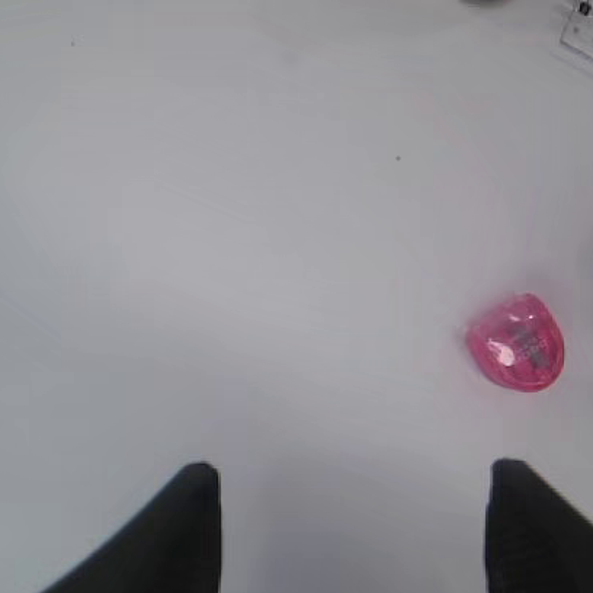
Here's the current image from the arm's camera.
What's the actual width across the pink translucent pencil sharpener at [516, 337] in centimetres? Tell me briefly.

The real width of the pink translucent pencil sharpener at [516, 337] is roughly 3.9 centimetres.

